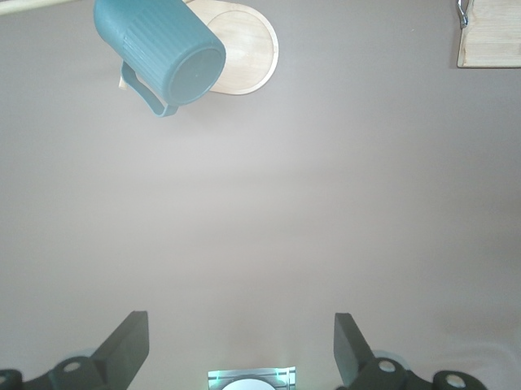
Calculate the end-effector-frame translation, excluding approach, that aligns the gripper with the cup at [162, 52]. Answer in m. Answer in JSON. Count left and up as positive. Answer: {"left_m": 0.073, "up_m": 0.173}
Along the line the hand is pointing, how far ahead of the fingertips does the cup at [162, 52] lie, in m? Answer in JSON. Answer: {"estimate_m": 0.109}
